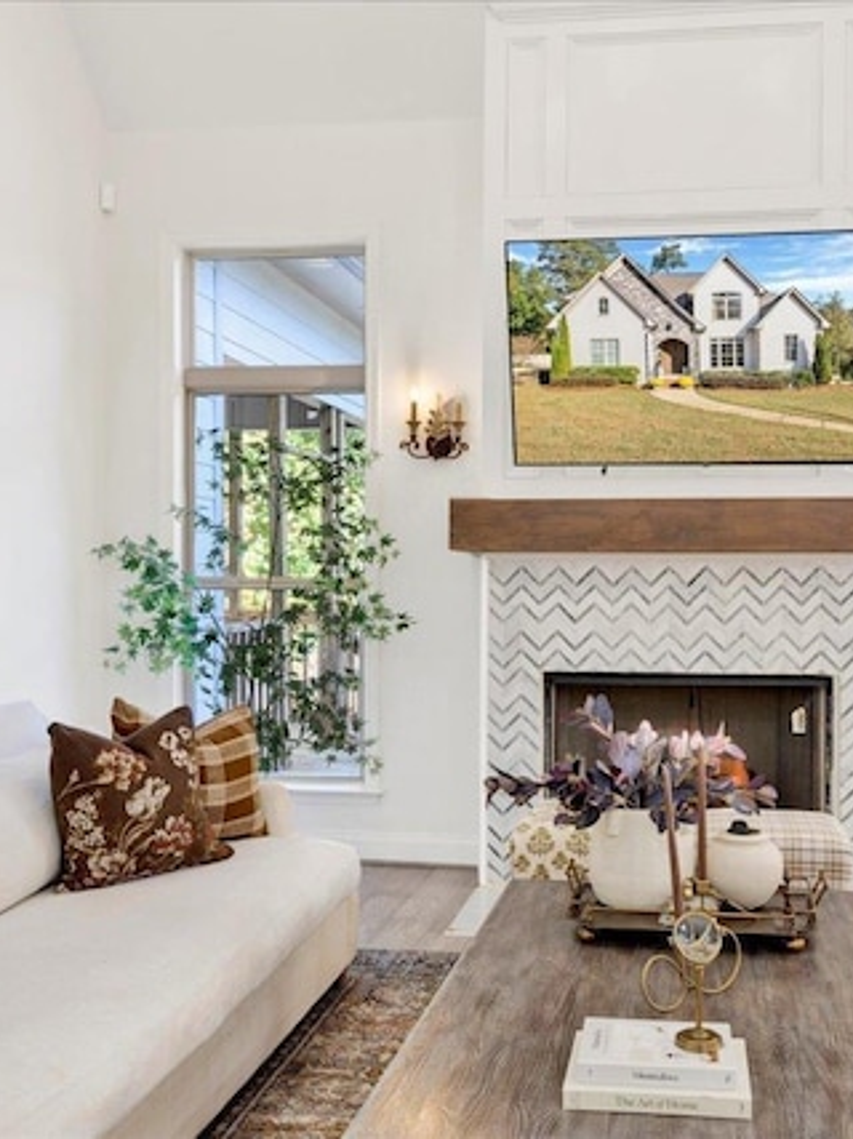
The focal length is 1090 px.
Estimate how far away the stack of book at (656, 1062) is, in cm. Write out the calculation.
Edges: (566, 1065), (750, 1075)
Physical size ≈ 27.7 cm
Size in pixels = √((750 - 566)² + (1075 - 1065)²) = 184 px
Distance from the camera = focal length × physical size / size in pixels = 1090 × 27.7 / 184 = 164.1 cm
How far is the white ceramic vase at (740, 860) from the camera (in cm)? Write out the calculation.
Edges: (744, 817), (744, 910)
Physical size ≈ 20.1 cm
Size in pixels = 910 - 817 = 93 px
Distance from the camera = focal length × physical size / size in pixels = 1090 × 20.1 / 93 = 235.6 cm
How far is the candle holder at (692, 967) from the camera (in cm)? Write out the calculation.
Edges: (710, 911), (678, 1049)
Physical size ≈ 23.4 cm
Size in pixels = √((710 - 678)² + (1049 - 911)²) = 142 px
Distance from the camera = focal length × physical size / size in pixels = 1090 × 23.4 / 142 = 179.6 cm
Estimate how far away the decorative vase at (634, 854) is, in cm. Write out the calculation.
Edges: (586, 861), (694, 861)
Physical size ≈ 23.5 cm
Size in pixels = 694 - 586 = 108 px
Distance from the camera = focal length × physical size / size in pixels = 1090 × 23.5 / 108 = 237.2 cm
